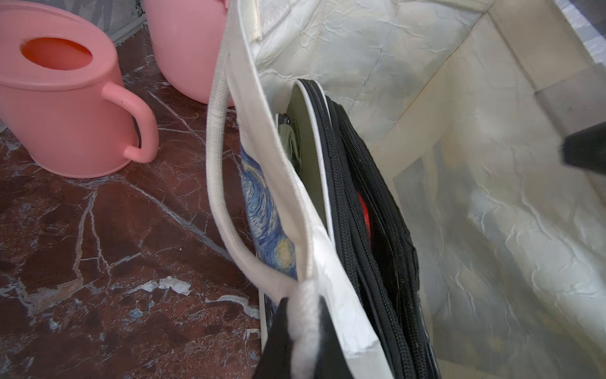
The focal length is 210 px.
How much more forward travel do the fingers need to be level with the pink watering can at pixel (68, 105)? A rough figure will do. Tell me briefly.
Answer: Estimated 5 inches.
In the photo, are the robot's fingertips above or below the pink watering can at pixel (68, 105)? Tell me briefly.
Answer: In the photo, the robot's fingertips are below the pink watering can at pixel (68, 105).
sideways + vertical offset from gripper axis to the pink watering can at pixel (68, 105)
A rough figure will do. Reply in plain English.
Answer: Needs 8 inches to the left and 3 inches up to point at the pink watering can at pixel (68, 105).
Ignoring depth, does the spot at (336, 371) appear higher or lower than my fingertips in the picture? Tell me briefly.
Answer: The spot at (336, 371) is lower in the picture.
